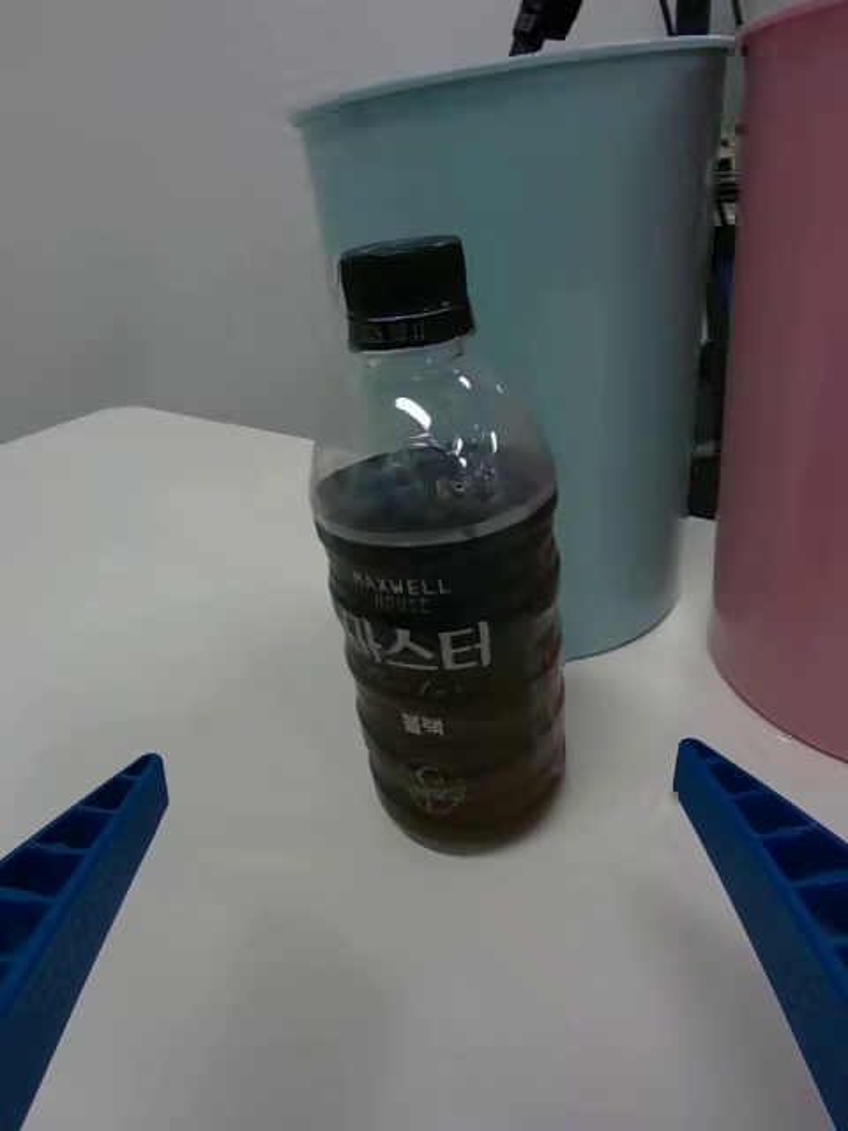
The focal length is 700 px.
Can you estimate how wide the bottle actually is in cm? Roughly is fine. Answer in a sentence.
It's about 6 cm across.
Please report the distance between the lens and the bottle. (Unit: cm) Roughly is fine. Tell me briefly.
17 cm or so.
